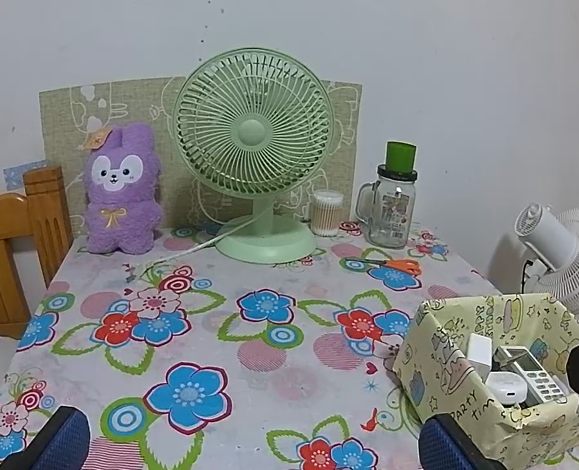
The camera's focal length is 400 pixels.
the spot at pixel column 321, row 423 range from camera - 0.333 meters
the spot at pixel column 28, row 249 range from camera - 0.667 meters
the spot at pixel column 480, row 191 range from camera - 0.884 meters
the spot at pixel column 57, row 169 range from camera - 0.611 meters
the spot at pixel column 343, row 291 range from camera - 0.554 meters
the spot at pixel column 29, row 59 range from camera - 0.552 meters
